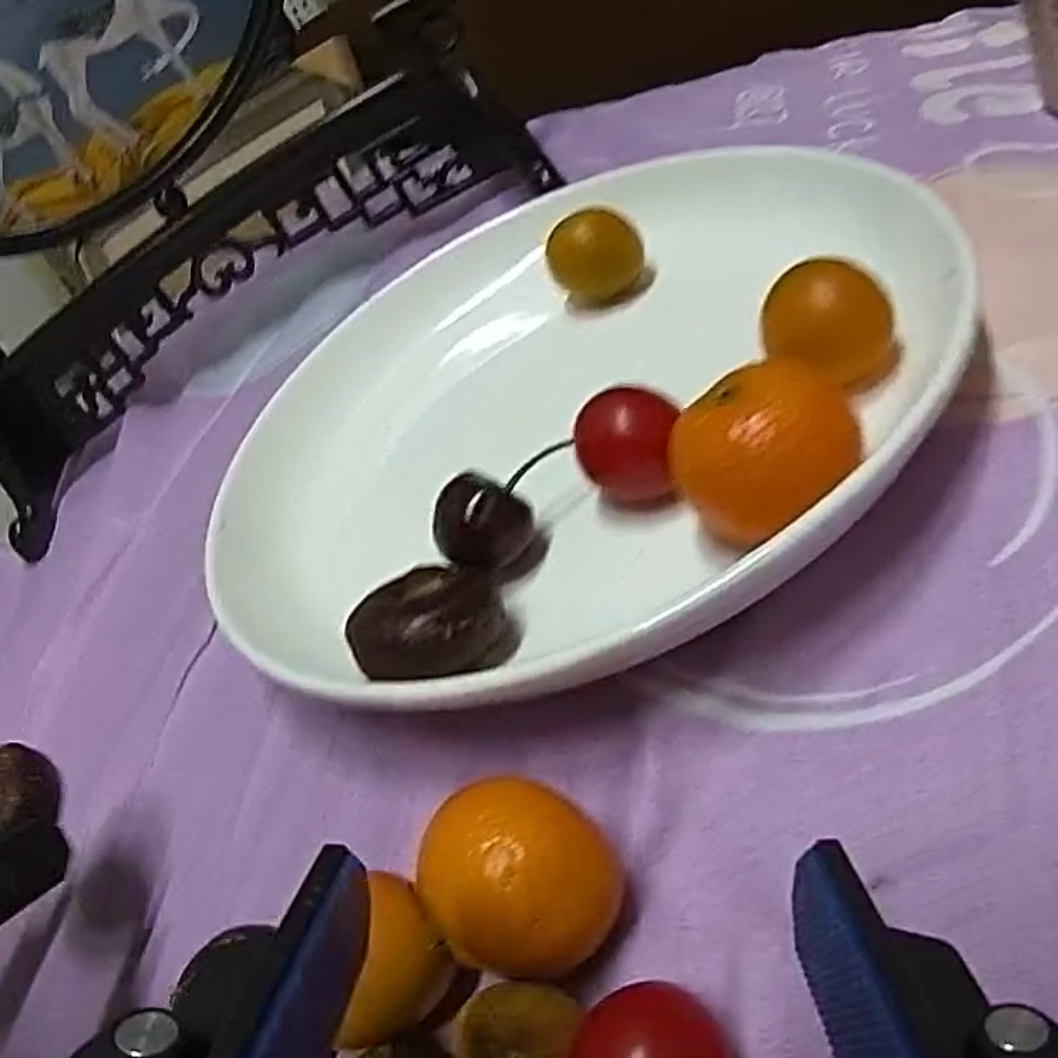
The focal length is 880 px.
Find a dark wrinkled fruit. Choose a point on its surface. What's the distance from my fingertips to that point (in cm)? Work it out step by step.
Where the fingertips would meet: at (595, 880), depth ~ 12.9 cm
Dark wrinkled fruit: at (428, 624), depth ~ 20.6 cm
Ahead = object depth - fingertip depth = 20.6 - 12.9 = 7.7 cm
Right of the fingertips ~ -3.9 cm
Down from the fingertips ~ -4.0 cm
Total distance = sqrt(ahead**2 + right**2 + down**2) = sqrt(7.7**2 + (-3.9)**2 + (-4.0)**2) = 9.5 cm
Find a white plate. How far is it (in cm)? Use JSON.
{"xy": [468, 361], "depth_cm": 33.0}
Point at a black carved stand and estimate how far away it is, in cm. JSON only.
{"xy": [421, 137], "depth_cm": 42.7}
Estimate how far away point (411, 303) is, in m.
0.342
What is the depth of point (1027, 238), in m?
0.247
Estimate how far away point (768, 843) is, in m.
0.170
